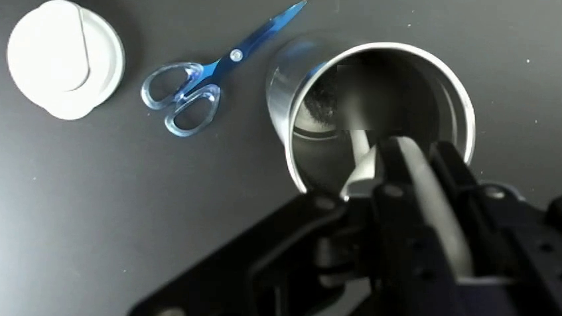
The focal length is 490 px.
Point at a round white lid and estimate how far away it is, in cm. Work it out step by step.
Position in the image: (66, 48)
Edges: (26, 96), (103, 19)
Apparent size = √((103 - 26)² + (96 - 19)²) = 109 px
Physical size ≈ 8.8 cm
Distance = focal length · physical size / apparent size = 490 · 8.8 / 109 = 39.6 cm
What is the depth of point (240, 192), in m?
0.45
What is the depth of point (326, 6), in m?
0.43
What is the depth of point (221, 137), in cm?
43.6
